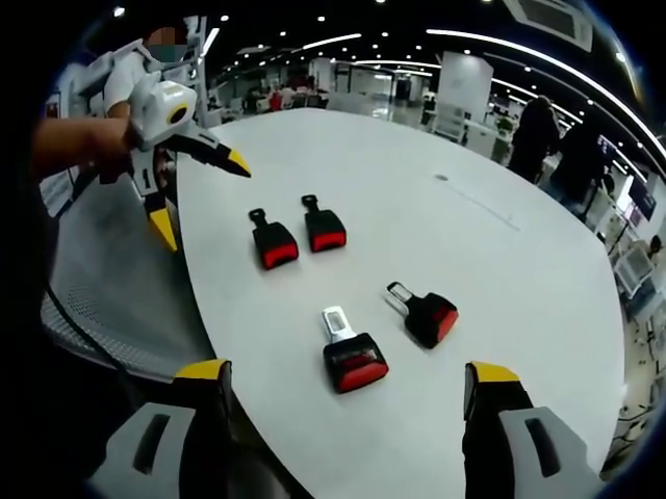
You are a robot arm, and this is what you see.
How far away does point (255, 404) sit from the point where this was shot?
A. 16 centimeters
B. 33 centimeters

A.

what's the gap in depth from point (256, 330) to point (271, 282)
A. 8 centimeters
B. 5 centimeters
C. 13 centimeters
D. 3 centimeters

B.

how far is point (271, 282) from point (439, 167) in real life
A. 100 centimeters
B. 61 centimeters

B.

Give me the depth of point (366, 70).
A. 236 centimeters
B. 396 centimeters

B.

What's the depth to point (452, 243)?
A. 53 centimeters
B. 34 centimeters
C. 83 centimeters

B.

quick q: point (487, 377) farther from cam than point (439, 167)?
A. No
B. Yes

A.

